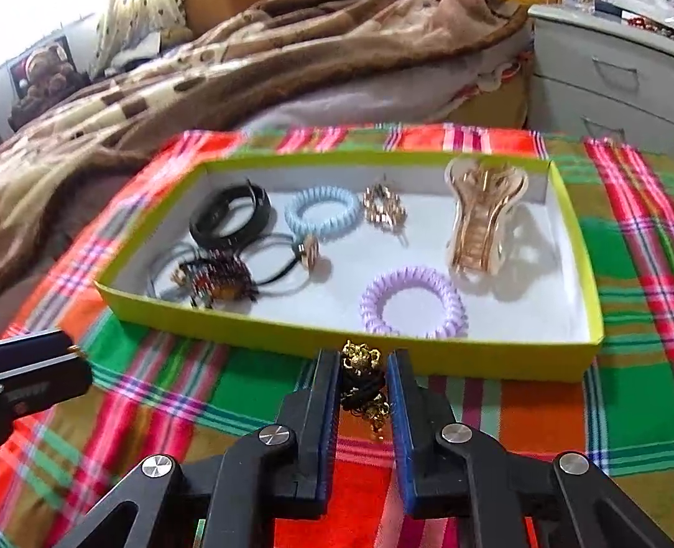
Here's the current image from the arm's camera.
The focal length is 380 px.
Query: Which lies at the greater depth: pixel (364,205) or pixel (469,73)? Return JSON.
Result: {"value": "pixel (469,73)"}
Query: is pixel (246,289) more distant from the lens than pixel (482,455)
Return JSON.
Result: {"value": true}
Query: Determine whether pixel (454,106) is positioned at a distance of less than 60 in from the camera. Return JSON.
Result: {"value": true}
Query: Please report the distance between the lens and pixel (350,333). Give it in inches. Return JSON.
Result: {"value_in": 6.2}
